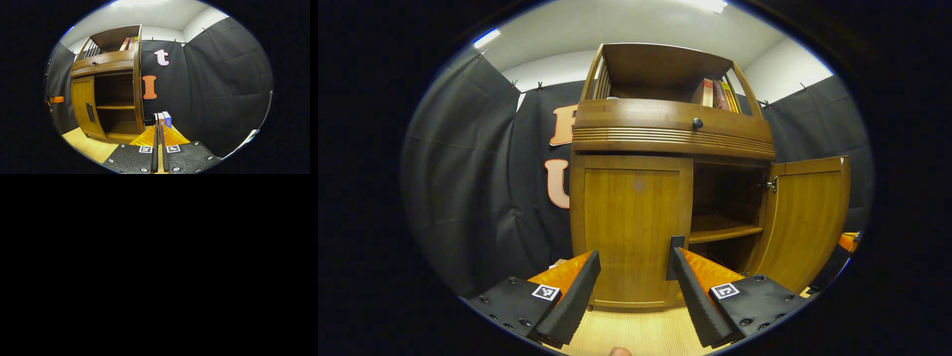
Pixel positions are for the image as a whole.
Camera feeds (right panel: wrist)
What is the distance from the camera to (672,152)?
0.324m

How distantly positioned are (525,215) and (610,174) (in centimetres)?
81.5

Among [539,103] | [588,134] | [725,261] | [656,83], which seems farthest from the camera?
[539,103]

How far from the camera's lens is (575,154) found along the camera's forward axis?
326 mm

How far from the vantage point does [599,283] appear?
0.324 meters

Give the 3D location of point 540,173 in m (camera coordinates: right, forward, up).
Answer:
(-0.568, 0.835, 0.042)

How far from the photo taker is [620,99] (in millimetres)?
324

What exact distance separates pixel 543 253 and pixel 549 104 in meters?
1.160

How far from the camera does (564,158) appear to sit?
2.692 ft

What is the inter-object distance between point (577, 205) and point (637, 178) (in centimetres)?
14.7

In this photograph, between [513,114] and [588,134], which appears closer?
[588,134]

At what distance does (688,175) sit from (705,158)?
0.207 ft

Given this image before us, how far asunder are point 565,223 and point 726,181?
0.883m

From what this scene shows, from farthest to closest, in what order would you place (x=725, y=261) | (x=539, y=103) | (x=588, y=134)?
(x=539, y=103) → (x=725, y=261) → (x=588, y=134)

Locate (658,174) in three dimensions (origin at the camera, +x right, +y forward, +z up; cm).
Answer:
(5.1, 33.7, 1.3)

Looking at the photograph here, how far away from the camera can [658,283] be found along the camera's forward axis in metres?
0.327

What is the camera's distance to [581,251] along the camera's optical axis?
1.067 ft

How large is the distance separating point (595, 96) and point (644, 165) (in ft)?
1.245

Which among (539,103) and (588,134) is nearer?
(588,134)

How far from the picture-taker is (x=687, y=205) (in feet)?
1.122

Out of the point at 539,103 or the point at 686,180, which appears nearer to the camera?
the point at 686,180

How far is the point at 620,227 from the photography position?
0.333 metres

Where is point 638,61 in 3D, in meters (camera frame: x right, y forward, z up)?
(0.014, 0.558, 0.643)
